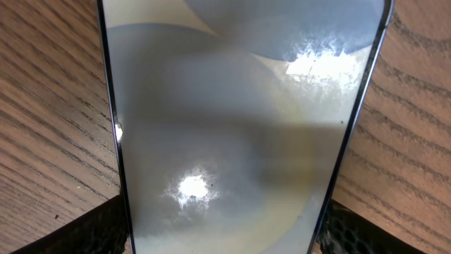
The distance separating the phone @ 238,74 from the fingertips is 5.6 centimeters.
